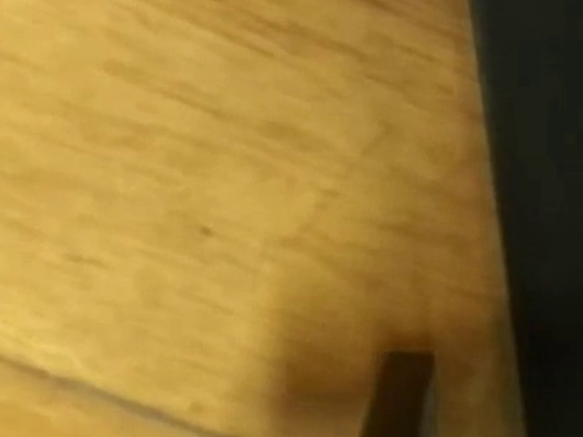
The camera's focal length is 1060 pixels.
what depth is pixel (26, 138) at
0.159 metres, roughly.
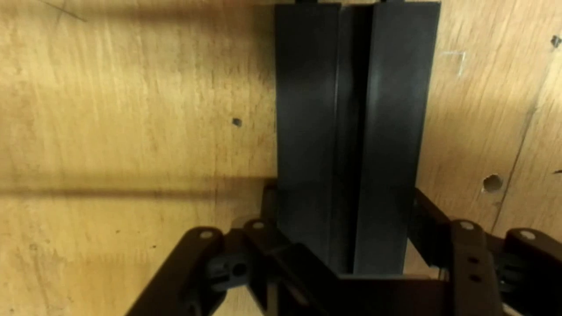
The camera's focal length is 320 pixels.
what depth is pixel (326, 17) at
0.120 metres, roughly.
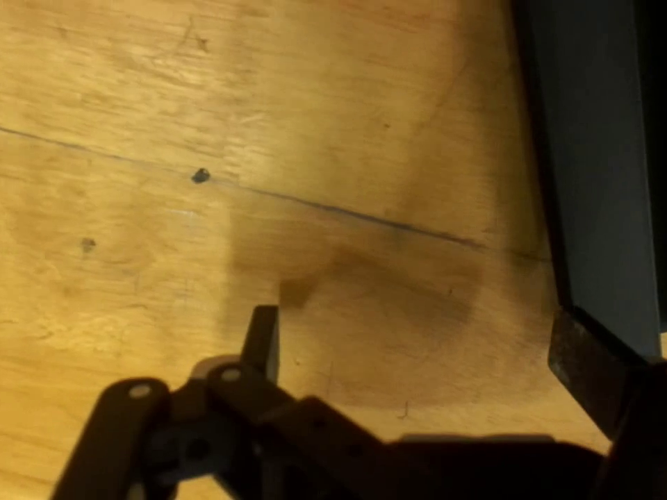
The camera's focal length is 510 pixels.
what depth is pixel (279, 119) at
0.157 metres, roughly.
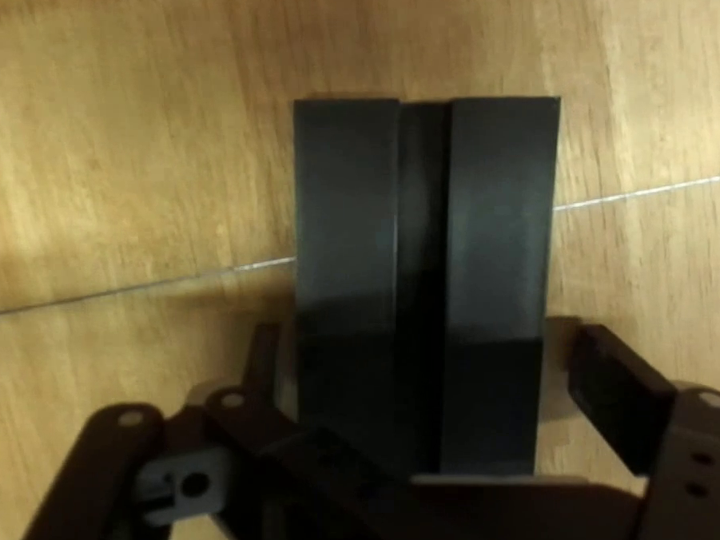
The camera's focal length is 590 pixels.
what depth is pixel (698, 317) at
0.168 metres, roughly.
